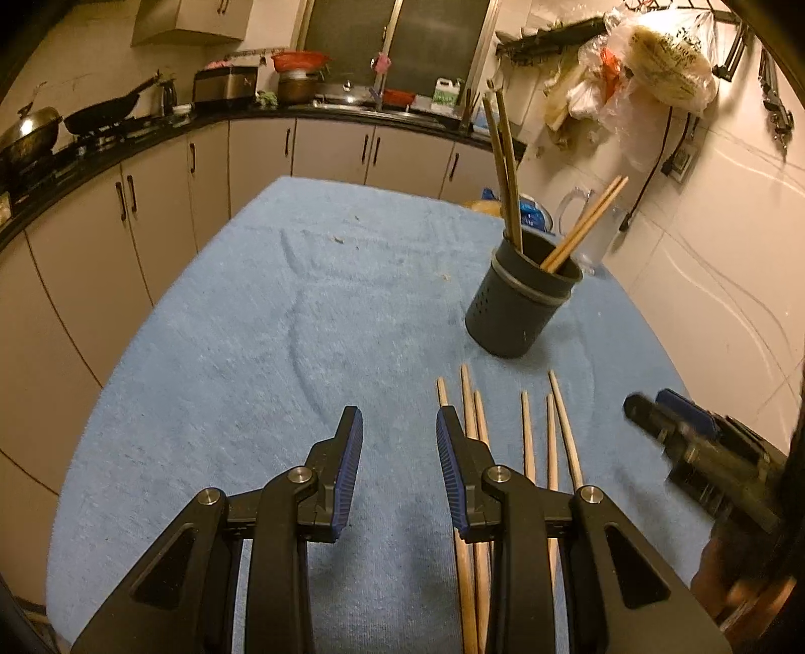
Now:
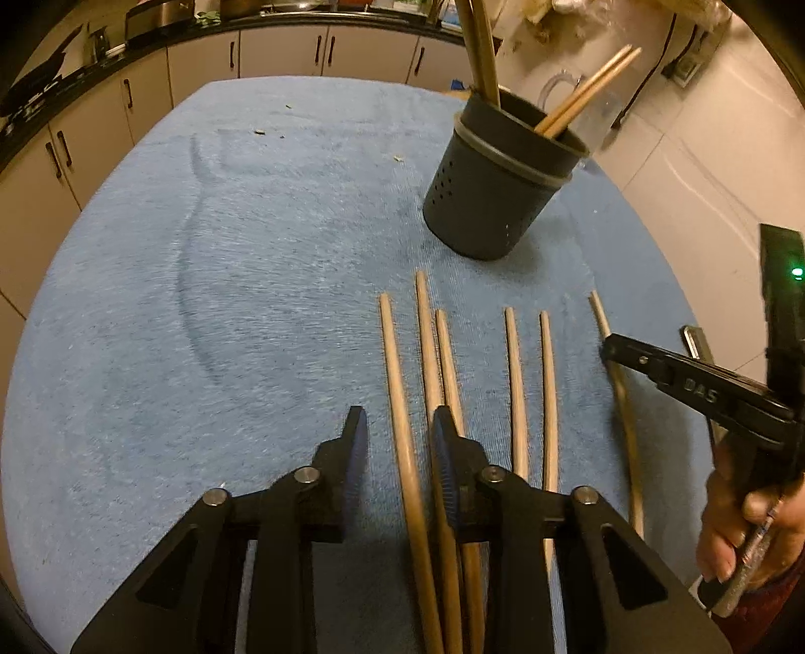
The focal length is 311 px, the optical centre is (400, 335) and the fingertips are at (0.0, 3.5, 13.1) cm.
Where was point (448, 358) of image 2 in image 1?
[482, 425]
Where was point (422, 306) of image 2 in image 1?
[466, 388]
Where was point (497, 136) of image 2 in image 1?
[519, 271]
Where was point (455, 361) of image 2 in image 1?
[487, 426]
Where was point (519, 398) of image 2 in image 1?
[530, 452]
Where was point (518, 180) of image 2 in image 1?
[531, 302]
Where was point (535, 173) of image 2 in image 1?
[543, 297]
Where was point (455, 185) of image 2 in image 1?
[489, 304]
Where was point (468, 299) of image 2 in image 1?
[496, 386]
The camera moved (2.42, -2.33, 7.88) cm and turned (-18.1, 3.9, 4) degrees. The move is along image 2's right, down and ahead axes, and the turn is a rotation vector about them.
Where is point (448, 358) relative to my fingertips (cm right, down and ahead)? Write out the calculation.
Same point in image 1: (482, 425)
Lens distortion: too large to triangulate
Estimated depth ≈ 15.7 cm
Right of the camera = (x − centre x) × depth ÷ focal length = (448 − 400) × 15.7 ÷ 311 = 2.4 cm
Down from the camera = (y − centre y) × depth ÷ focal length = (358 − 335) × 15.7 ÷ 311 = 1.2 cm
Offset = (right, down, depth) − fingertips = (2.4, 1.2, 15.7) − (0.0, 3.5, 13.1) = (2.4, -2.3, 2.6) cm
Is that point where the fingertips would close? no
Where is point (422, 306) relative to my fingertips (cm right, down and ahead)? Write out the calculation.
Same point in image 1: (466, 388)
Lens distortion: too large to triangulate
Estimated depth ≈ 17.1 cm
Right of the camera = (x − centre x) × depth ÷ focal length = (422 − 400) × 17.1 ÷ 311 = 1.2 cm
Down from the camera = (y − centre y) × depth ÷ focal length = (306 − 335) × 17.1 ÷ 311 = -1.6 cm
Offset = (right, down, depth) − fingertips = (1.2, -1.6, 17.1) − (0.0, 3.5, 13.1) = (1.2, -5.1, 4.0) cm
Is that point where the fingertips would close? no
